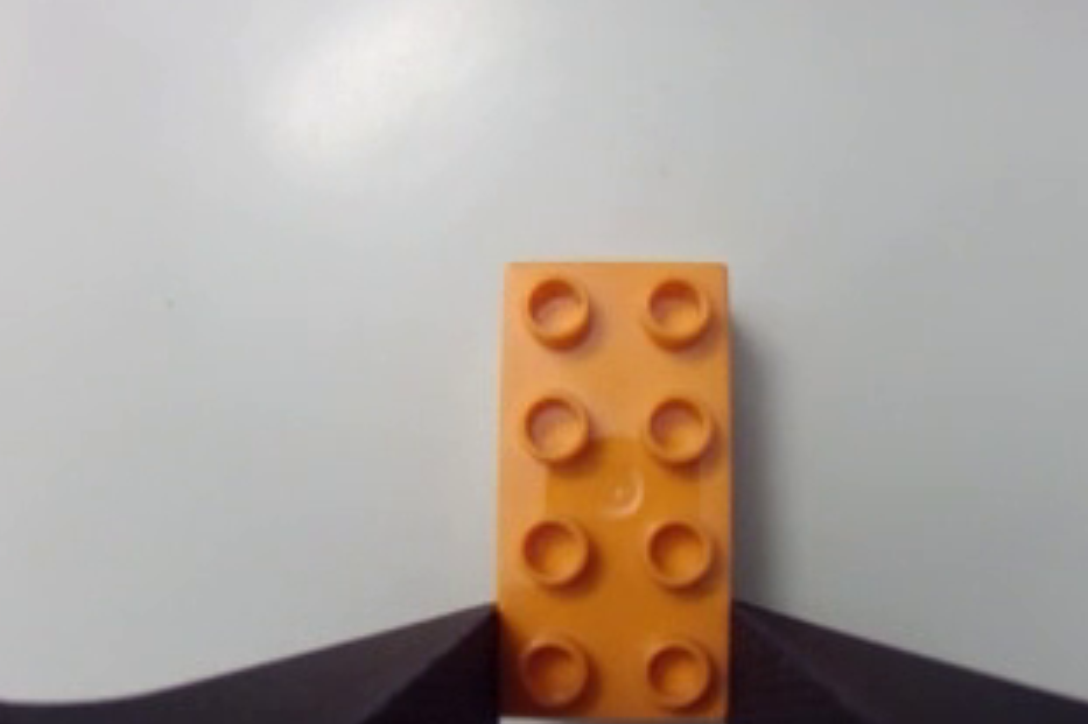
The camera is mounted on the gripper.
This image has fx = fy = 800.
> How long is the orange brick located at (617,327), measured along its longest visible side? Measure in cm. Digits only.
7
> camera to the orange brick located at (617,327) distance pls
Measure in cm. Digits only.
12
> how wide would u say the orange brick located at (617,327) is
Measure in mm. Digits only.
33
